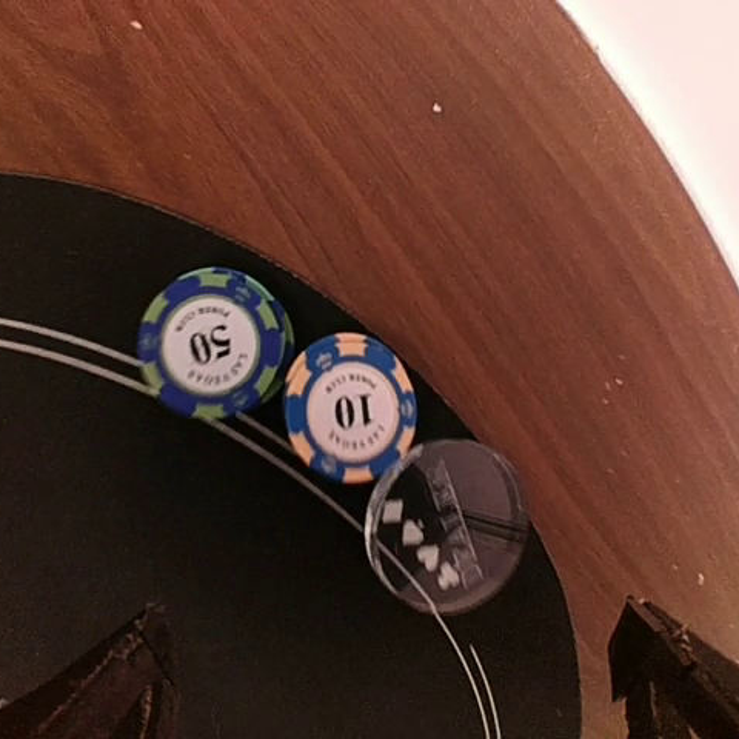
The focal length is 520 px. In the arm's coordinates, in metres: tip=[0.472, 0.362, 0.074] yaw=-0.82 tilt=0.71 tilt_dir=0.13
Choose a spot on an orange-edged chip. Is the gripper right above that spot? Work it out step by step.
Orange-edged chip: at (350, 408)
Where the gripper would land: (300, 572)
Error right in the image ≈ 0.010 m
Error up in the image ≈ 0.051 m
Image right, in the arm's axes = (cos(yaw), sin(yaw)) = (cos(-0.82), sin(-0.82)) = (0.682, -0.731)
Image up, in the arm's axes = (-sin(yaw), cos(yaw)) = (0.731, 0.682)
Move = error right × image right + error up × image up = 0.010 × (0.682, -0.731) + 0.051 × (0.731, 0.682) = (0.044, 0.027) m
Goal = tip + move = (0.472, 0.362) + (0.044, 0.027) = (0.516, 0.389) m
Distance to move = √(0.044² + 0.027²) = 0.052 m
Lined up (within 0.02 m)? 0.052 ≥ 0.02, so no
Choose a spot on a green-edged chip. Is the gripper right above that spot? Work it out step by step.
Green-edged chip: at (214, 344)
Where the gripper would land: (300, 572)
Error right in the image ≈ -0.028 m
Error up in the image ≈ 0.067 m
Image right, in the arm's axes = (cos(yaw), sin(yaw)) = (cos(-0.82), sin(-0.82)) = (0.682, -0.731)
Image up, in the arm's axes = (-sin(yaw), cos(yaw)) = (0.731, 0.682)
Move = error right × image right + error up × image up = -0.028 × (0.682, -0.731) + 0.067 × (0.731, 0.682) = (0.030, 0.066) m
Goal = tip + move = (0.472, 0.362) + (0.030, 0.066) = (0.502, 0.428) m
Distance to move = √(0.030² + 0.066²) = 0.072 m
Lined up (within 0.02 m)? 0.072 ≥ 0.02, so no
